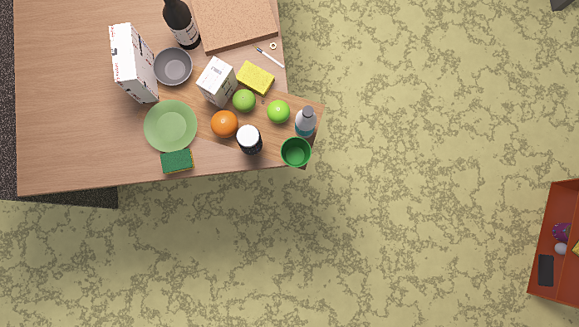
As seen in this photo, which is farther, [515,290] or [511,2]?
[511,2]

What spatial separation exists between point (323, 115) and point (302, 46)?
1.268 feet

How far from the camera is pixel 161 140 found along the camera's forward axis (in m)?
1.381

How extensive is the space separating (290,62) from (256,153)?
1.078m

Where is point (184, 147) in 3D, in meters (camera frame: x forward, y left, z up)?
(1.369, 0.323, 0.050)

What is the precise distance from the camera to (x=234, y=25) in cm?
140.0

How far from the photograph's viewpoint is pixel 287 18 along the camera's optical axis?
2.350 metres

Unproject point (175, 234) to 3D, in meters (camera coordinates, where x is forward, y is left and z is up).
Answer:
(2.197, 0.557, -0.347)

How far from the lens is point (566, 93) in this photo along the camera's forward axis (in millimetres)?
2317

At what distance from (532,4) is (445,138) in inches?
34.02

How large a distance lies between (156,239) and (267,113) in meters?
1.140

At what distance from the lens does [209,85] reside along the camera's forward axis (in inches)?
49.12

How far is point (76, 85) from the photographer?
1.408 m

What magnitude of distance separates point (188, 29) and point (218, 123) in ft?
0.941

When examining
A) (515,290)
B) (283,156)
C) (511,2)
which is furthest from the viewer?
(511,2)

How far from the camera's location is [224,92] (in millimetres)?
1325

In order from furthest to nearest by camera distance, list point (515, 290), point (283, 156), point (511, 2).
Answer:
point (511, 2) > point (515, 290) > point (283, 156)

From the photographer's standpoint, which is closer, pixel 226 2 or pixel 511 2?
pixel 226 2

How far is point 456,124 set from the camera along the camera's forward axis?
2.288 metres

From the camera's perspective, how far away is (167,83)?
138.3 cm

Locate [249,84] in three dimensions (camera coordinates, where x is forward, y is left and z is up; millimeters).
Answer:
(1374, 123, 244)

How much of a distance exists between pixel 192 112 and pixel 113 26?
33.3 centimetres
